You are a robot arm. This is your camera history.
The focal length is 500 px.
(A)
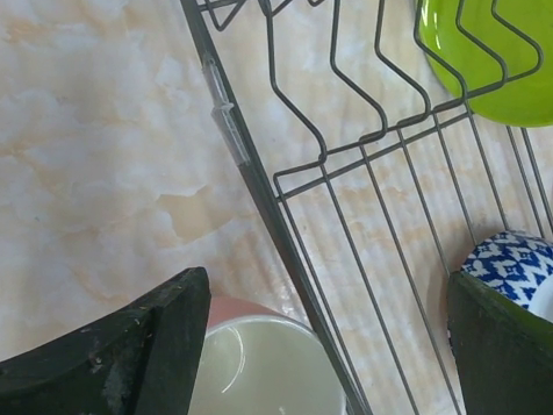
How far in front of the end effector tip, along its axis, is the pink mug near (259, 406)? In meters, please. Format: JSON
{"estimate_m": 0.009}
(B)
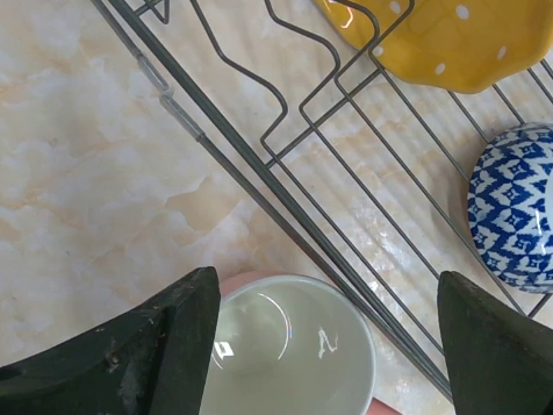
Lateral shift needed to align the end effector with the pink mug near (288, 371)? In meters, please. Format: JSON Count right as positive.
{"right_m": -0.020}
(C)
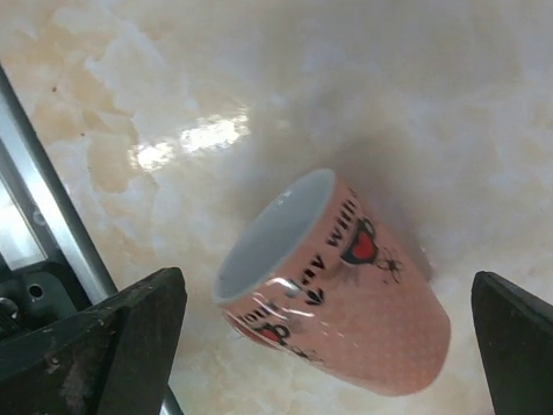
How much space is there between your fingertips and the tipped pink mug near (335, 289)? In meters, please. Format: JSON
{"estimate_m": 0.023}
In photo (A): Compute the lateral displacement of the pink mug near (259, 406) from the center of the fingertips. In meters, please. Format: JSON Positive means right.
{"right_m": -0.032}
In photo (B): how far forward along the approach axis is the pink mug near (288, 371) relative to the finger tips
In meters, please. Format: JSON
{"estimate_m": 0.035}
